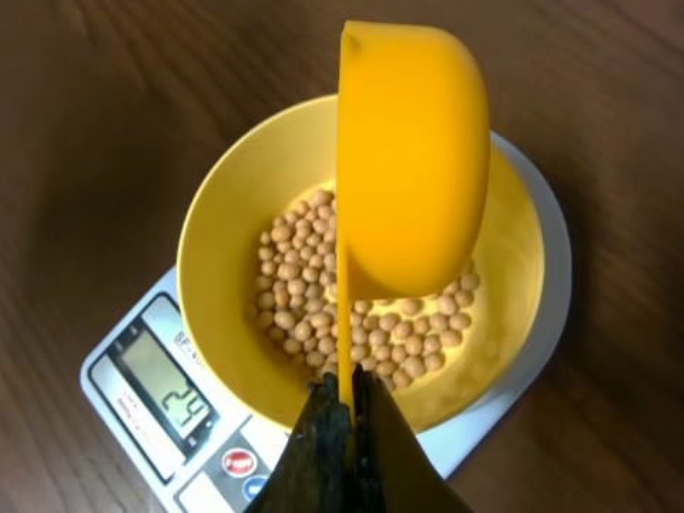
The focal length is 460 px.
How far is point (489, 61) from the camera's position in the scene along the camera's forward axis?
0.267 m

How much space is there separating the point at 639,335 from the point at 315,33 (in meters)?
0.246

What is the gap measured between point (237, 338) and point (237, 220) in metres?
0.046

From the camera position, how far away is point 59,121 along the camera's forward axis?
11.53 inches

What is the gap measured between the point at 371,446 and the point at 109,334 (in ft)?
0.634

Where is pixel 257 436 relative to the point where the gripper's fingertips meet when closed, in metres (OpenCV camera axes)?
(-0.034, 0.042, 0.099)

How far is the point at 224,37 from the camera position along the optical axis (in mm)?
299

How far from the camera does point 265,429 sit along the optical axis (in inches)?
7.65

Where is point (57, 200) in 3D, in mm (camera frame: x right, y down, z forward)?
(-170, -34, 272)

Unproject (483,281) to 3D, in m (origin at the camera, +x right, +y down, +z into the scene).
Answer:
(0.053, 0.009, 0.172)

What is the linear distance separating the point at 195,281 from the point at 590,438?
175mm

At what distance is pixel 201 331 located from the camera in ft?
0.495

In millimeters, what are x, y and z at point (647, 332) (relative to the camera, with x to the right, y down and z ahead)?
(138, 34, 208)

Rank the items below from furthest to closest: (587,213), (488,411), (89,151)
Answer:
1. (89,151)
2. (587,213)
3. (488,411)

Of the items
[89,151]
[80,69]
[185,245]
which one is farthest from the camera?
[80,69]

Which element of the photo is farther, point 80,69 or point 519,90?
point 80,69

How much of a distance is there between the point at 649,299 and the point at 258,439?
0.611ft

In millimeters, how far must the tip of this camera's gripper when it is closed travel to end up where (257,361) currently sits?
77

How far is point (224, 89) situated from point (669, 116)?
0.250 metres

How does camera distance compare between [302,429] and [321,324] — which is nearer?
[302,429]

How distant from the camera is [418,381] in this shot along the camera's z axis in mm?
169

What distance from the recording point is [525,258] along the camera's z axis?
14.3 centimetres

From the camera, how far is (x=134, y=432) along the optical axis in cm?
20.6

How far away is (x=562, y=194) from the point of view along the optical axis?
0.235 meters

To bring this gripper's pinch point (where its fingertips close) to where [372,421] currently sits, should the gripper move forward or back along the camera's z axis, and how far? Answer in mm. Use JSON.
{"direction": "back", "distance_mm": 21}

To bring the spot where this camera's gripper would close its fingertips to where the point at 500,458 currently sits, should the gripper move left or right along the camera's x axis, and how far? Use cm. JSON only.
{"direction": "right", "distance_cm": 7.0}

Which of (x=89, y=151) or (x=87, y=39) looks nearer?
(x=89, y=151)
